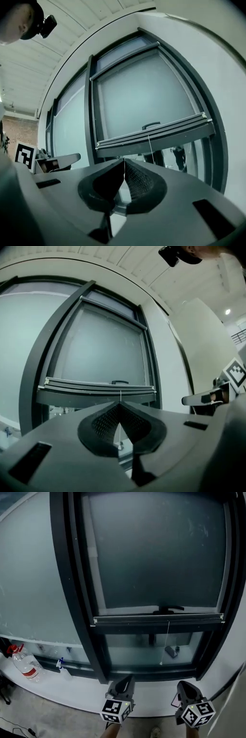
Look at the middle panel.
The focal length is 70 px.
depth of the small black handle at 119,381
Roughly 20.2 in from the viewpoint.
How far is the surface at 79,394 from where the picture was taken?
12.7 in.
How far is it from the surface at 67,372 over to the small black handle at 119,381?
Around 13.9 in.
Find the distance between the surface at 145,363 and the camera.
Looks like 30.0 in.
Depth of the surface at 88,336 from the viewer?
It's 19.9 in away.
What's the depth of the surface at 94,386 in this frame?
I'd estimate 14.9 in.
